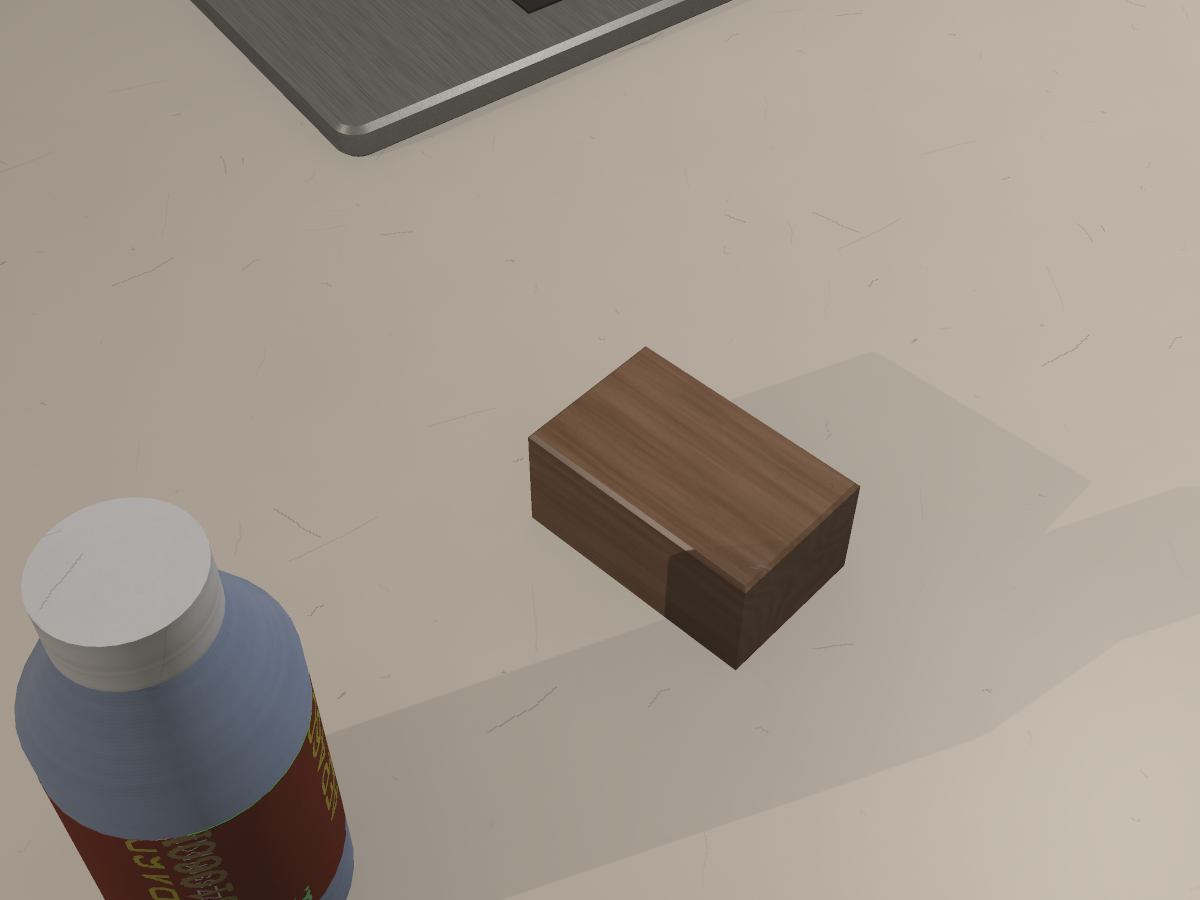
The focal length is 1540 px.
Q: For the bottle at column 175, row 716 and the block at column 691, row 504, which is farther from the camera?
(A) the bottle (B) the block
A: (B) the block
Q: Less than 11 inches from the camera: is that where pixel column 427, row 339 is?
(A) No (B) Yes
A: (A) No
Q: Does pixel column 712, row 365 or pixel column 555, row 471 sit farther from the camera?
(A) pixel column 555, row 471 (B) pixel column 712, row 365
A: (B) pixel column 712, row 365
